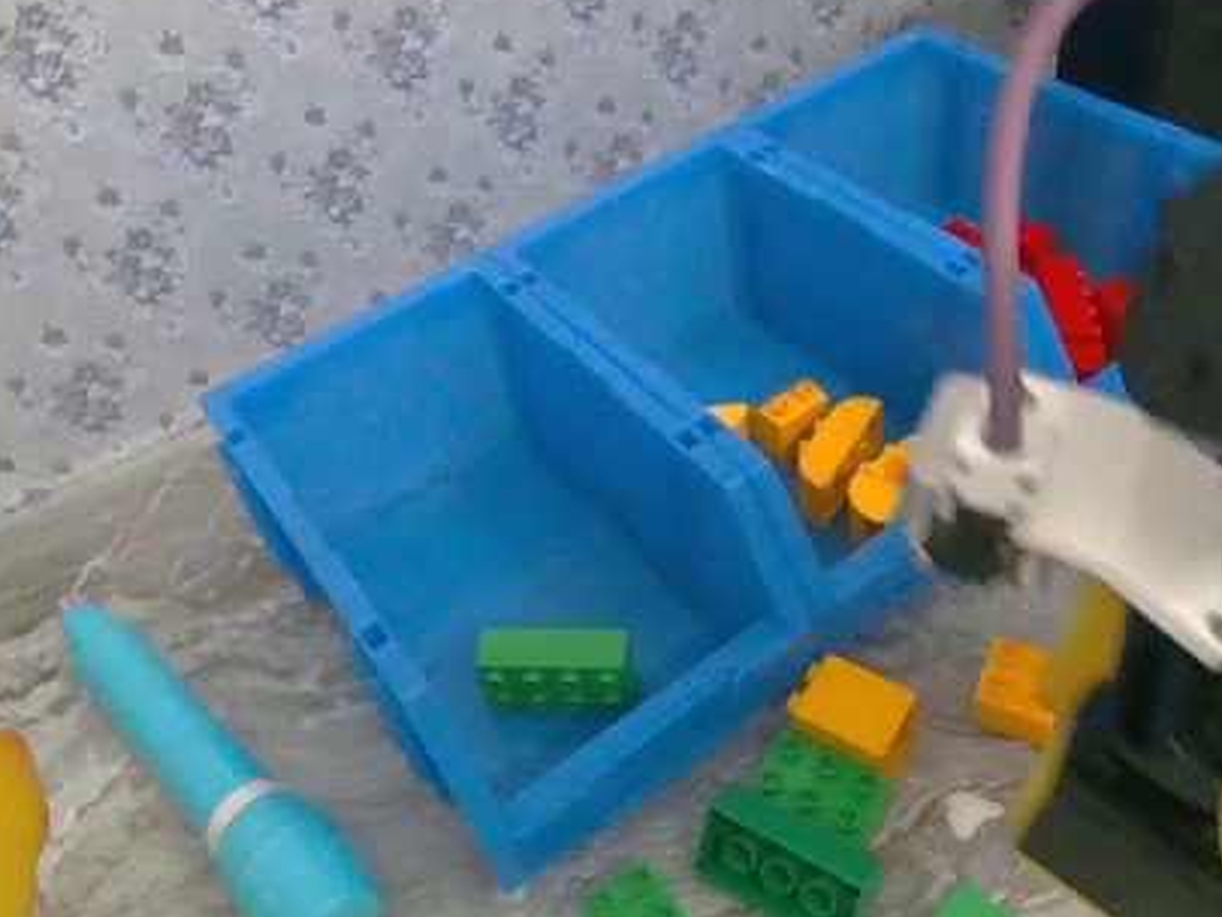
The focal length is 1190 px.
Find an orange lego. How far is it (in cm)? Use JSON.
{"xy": [858, 713], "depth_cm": 45.9}
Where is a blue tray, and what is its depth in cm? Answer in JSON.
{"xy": [496, 450], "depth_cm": 63.4}
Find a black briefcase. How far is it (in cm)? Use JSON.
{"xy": [1220, 40], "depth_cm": 59.2}
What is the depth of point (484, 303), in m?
0.590
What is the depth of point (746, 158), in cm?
61.5
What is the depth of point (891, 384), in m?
0.593
